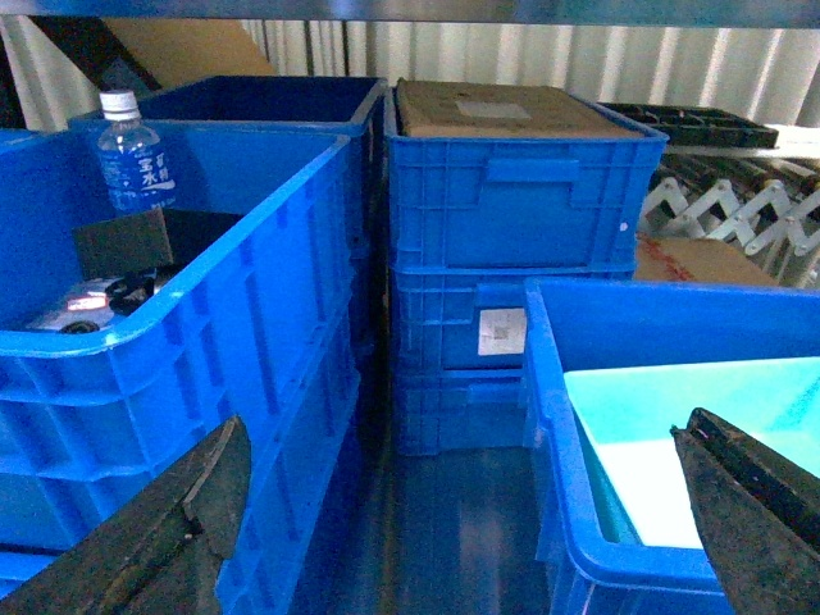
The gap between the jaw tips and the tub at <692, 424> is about 1.7 inches.
